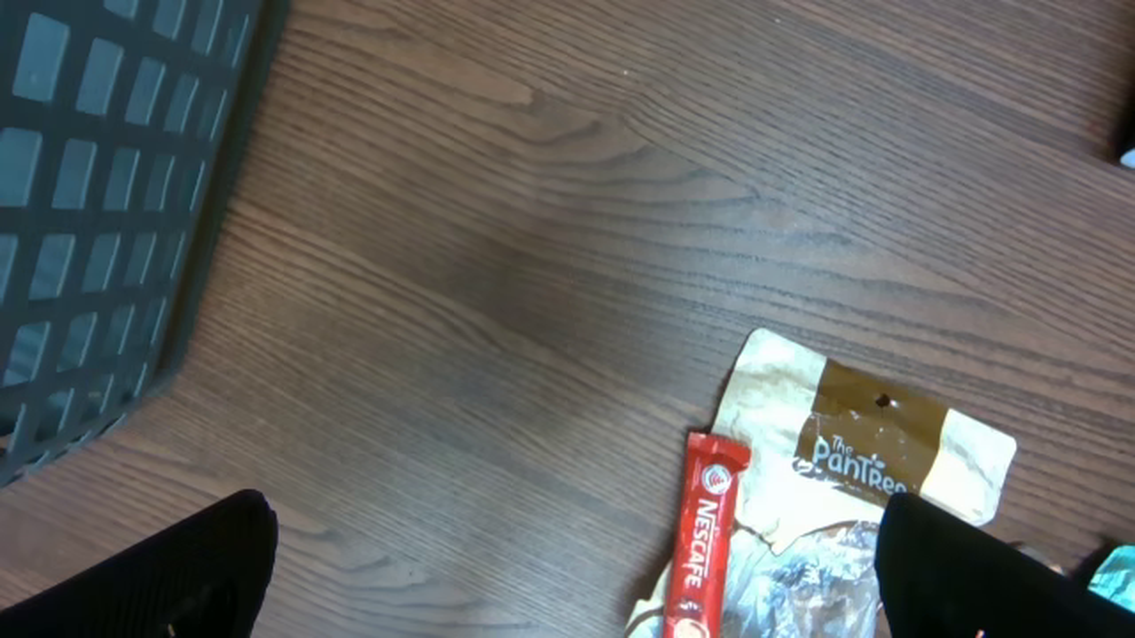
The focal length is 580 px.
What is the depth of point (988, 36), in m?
0.289
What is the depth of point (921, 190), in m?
0.301
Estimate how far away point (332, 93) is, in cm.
31.5
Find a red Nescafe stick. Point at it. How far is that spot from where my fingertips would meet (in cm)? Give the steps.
Where the fingertips would meet: at (564, 523), depth: about 9.5 cm
Red Nescafe stick: at (715, 454), depth: about 30.9 cm
Forward = object depth - fingertip depth = 30.9 - 9.5 = 21.4 cm
Right of the fingertips: about 7.9 cm
Down from the fingertips: about 3.8 cm
Straight-line distance = sqrt(forward^2 + right^2 + down^2) = sqrt(21.4^2 + 7.9^2 + 3.8^2) = 23.1 cm
